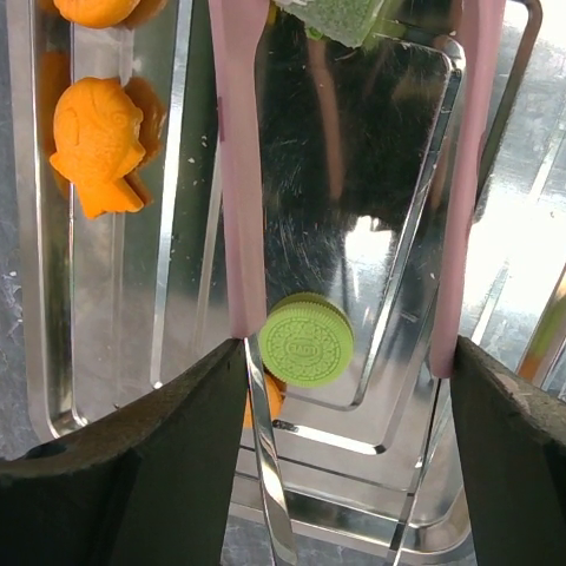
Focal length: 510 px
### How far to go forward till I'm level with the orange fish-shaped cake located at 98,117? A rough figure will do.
4 in.

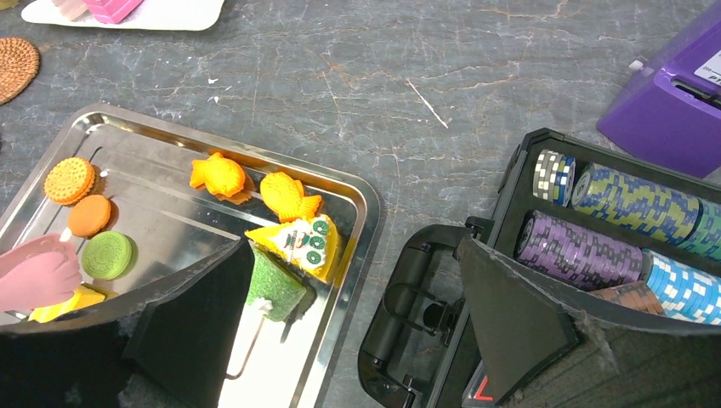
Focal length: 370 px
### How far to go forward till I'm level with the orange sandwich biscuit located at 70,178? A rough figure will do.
6 in.

